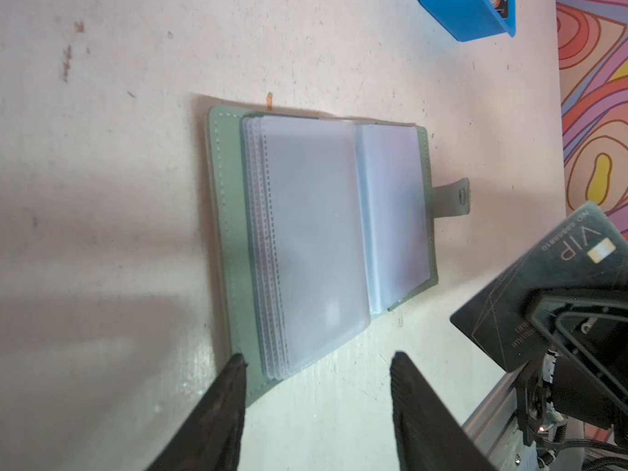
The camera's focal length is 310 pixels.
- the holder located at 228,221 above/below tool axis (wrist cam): 30 millimeters up.
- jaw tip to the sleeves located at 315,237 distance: 53 millimeters.
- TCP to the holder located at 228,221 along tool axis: 36 millimeters.
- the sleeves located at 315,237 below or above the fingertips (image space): Above.
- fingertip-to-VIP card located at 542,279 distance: 130 millimeters.
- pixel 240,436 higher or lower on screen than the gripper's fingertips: Lower.
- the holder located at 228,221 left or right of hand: Left.
